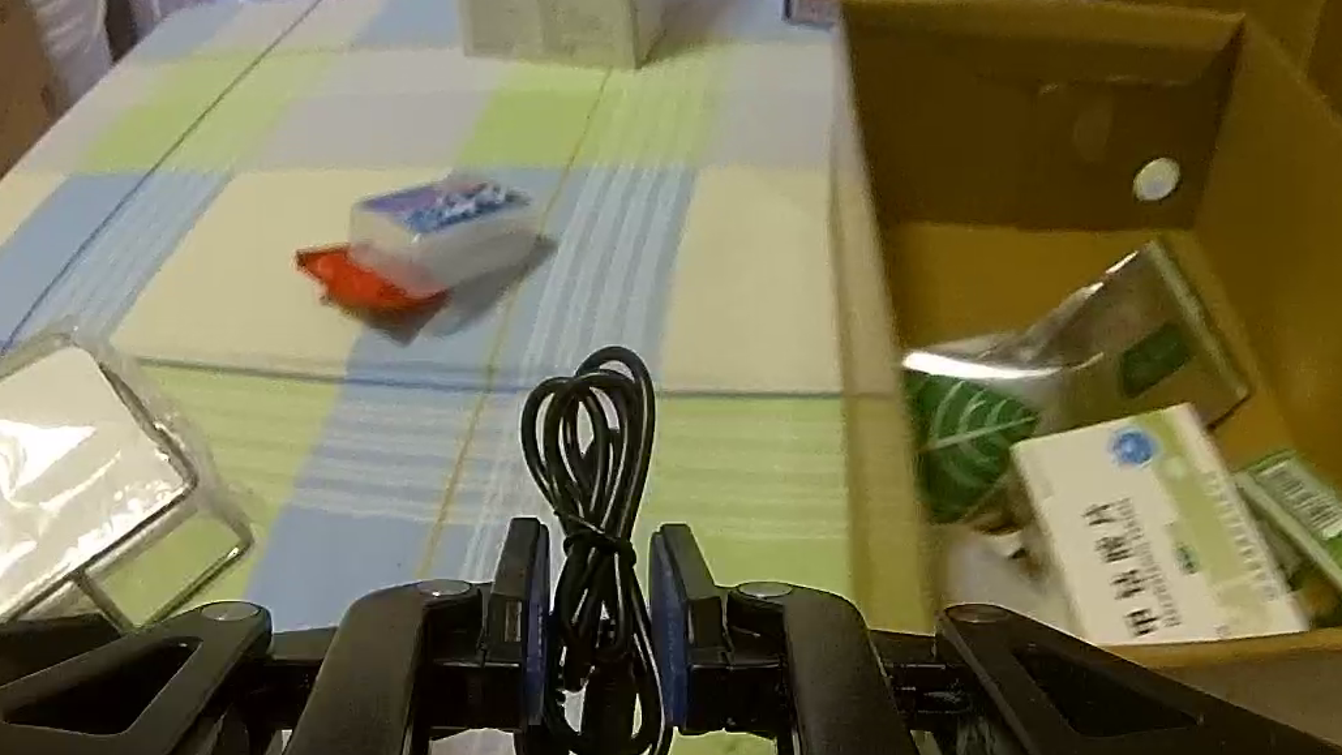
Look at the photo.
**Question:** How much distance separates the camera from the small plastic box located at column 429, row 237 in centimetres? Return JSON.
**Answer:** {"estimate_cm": 43.0}

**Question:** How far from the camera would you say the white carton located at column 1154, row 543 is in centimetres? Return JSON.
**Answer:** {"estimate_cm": 26.2}

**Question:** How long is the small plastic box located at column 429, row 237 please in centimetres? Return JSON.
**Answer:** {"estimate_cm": 9.2}

